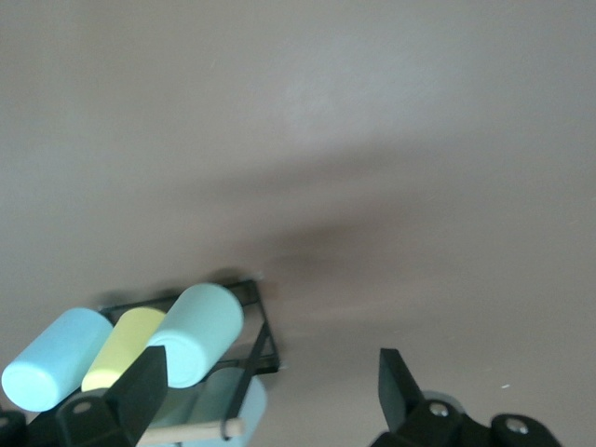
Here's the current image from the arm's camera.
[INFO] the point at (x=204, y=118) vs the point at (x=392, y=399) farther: the point at (x=204, y=118)
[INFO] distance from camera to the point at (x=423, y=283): 17.2 inches
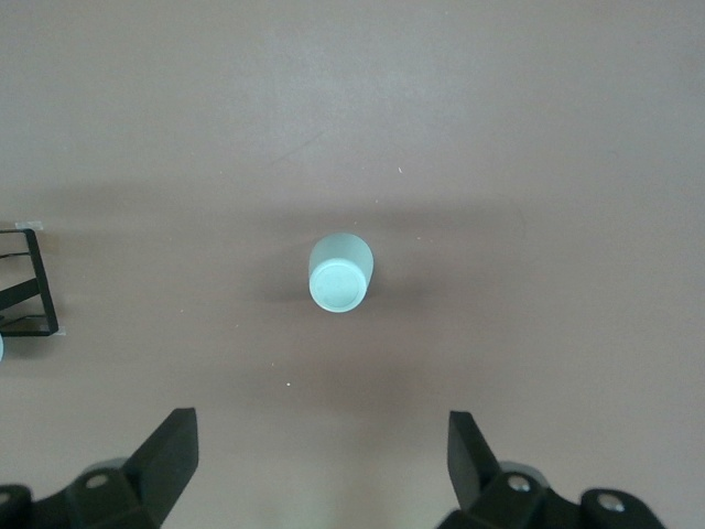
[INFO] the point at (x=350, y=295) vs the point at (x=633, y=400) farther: the point at (x=633, y=400)
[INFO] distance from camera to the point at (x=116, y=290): 20.2 inches
